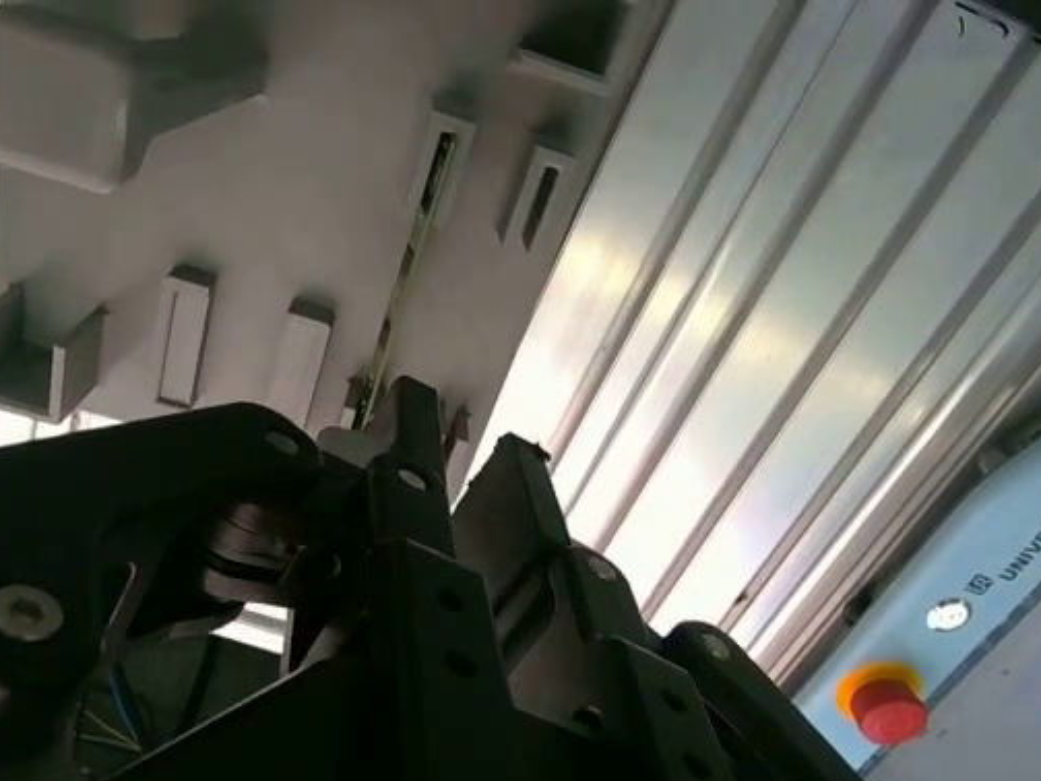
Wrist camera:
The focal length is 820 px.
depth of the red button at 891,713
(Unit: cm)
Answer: 35.3 centimeters
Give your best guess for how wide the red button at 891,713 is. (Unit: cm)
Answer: 2.7 centimeters
